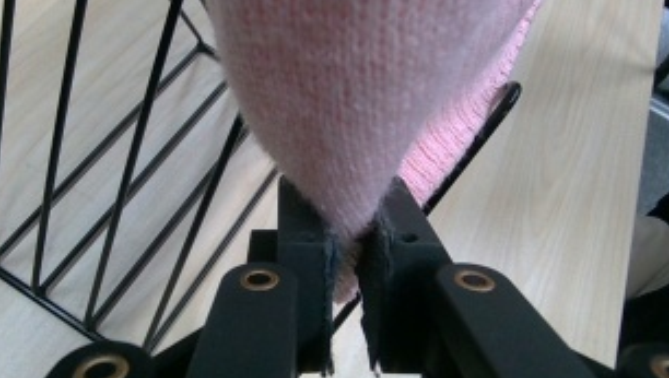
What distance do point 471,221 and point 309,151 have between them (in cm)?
26.2

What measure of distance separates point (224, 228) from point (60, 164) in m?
0.103

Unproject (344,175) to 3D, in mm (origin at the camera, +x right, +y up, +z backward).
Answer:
(2, 2, -84)

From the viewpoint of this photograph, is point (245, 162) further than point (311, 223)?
Yes

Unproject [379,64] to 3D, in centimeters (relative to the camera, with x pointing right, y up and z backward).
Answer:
(0.6, 1.8, -6.8)

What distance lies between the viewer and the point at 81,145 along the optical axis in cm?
27.1

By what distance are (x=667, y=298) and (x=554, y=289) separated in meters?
0.187

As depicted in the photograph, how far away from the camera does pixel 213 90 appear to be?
31.0 cm

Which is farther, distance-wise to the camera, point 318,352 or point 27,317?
point 27,317

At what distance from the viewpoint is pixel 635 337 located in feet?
1.384

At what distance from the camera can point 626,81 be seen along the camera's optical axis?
17.12 inches

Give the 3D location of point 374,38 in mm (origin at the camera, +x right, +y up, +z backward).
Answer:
(5, 21, -64)

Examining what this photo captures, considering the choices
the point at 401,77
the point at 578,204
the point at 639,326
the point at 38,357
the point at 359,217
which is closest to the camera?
the point at 401,77

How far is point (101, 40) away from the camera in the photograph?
30.6 centimetres

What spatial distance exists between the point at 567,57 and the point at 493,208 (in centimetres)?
18.7

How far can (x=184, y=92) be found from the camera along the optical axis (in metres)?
0.306

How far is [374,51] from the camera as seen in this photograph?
6.6 centimetres

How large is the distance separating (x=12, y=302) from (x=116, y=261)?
53mm

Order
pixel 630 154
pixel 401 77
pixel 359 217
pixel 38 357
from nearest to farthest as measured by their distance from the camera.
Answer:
pixel 401 77
pixel 359 217
pixel 38 357
pixel 630 154

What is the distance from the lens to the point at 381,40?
6.5 centimetres

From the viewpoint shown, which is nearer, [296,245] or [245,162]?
[296,245]

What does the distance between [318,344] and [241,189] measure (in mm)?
214

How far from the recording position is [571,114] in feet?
1.302
